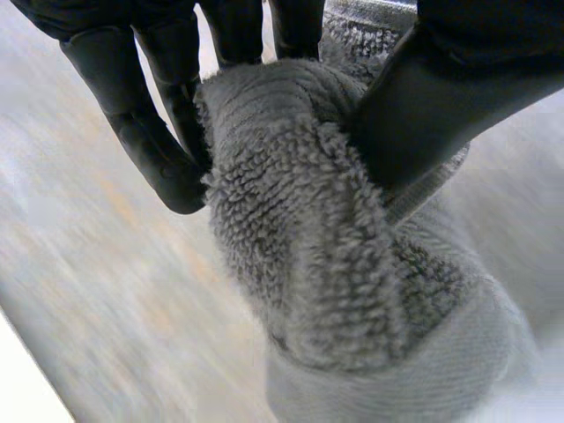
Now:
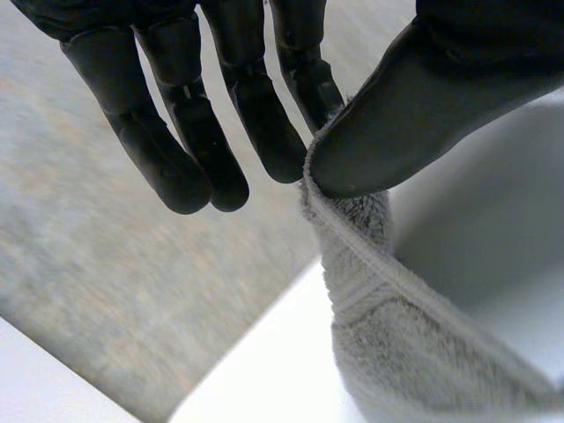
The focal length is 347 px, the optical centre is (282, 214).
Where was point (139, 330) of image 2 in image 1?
out of view
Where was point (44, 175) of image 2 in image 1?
[169, 309]
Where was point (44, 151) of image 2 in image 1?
[174, 285]
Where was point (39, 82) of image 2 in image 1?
[183, 221]
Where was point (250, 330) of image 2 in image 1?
out of view
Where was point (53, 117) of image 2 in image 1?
[188, 254]
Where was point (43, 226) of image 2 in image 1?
[157, 360]
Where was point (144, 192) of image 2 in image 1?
[257, 338]
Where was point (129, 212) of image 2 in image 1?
[240, 357]
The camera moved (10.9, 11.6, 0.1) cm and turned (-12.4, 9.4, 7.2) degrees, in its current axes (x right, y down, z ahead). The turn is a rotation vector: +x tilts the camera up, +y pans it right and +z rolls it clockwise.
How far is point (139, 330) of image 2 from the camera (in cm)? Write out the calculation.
Match in image 1: out of view, so can't triangulate
Depth: about 55.9 cm
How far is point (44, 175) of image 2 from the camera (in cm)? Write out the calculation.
Match in image 1: (169, 309)
Lens distortion: small
Without the rotation = (169, 309) rotated by (12.4, -9.4, -7.2) degrees = (117, 253)
Parallax in y = 253 - 175 = 78 px
Pixels from centre = 253 - 214 = 39 px
Depth = (focal length * move down - pixels from centre * move ahead) / parallax = (347 * 11.6 - 39 * 0.1) / 78 = (4025.2 - 3.9) / 78 = 4021.3 / 78 = 51.6 cm
